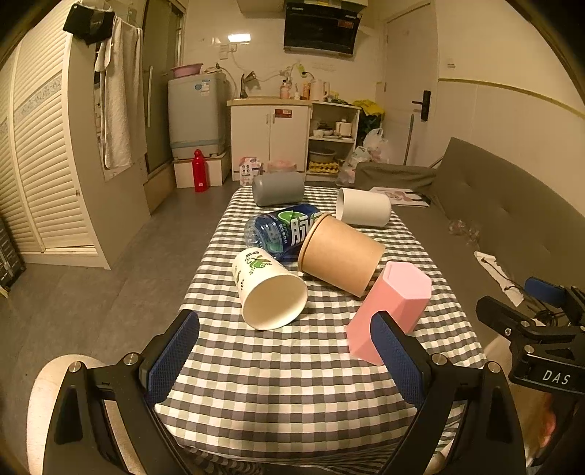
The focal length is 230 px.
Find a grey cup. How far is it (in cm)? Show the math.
Pixel: (279, 188)
Edge pixels: (252, 191), (304, 186)
Span in the image = √((304 - 252)² + (191 - 186)²) = 52 px
Actual span ≈ 11.1 cm
Distance = focal length × actual span / span in the image = 230 × 11.1 / 52 = 49.1 cm
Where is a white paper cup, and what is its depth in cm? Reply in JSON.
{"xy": [269, 289], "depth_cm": 21.3}
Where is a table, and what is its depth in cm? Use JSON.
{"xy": [293, 395], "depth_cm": 17.2}
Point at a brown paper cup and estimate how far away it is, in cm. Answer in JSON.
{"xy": [340, 254], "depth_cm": 24.8}
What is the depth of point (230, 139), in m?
1.964
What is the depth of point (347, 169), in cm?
196.7
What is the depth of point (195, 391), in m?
0.167
